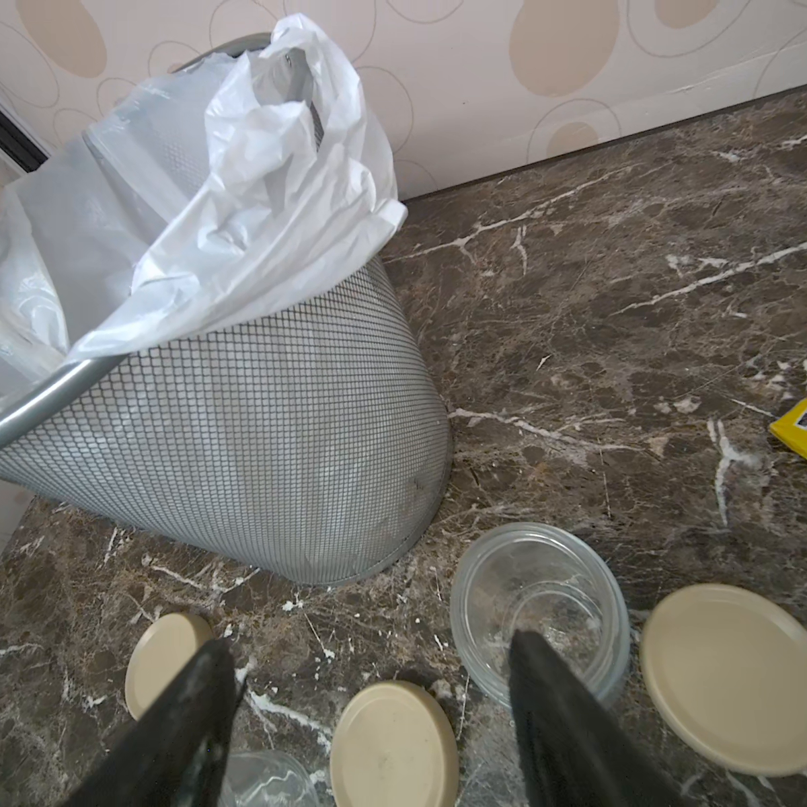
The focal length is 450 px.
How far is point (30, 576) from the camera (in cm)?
56.7
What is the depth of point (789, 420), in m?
0.283
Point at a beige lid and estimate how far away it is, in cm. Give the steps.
Position in the image: (739, 679)
Endpoints: (682, 738), (798, 622)
Apparent size = sqrt((798 - 682)^2 + (738 - 622)^2) = 164 px
Physical size ≈ 8.2 cm
Distance from the camera = focal length * physical size / apparent size = 450 * 8.2 / 164 = 22.5 cm
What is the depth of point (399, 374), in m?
0.290
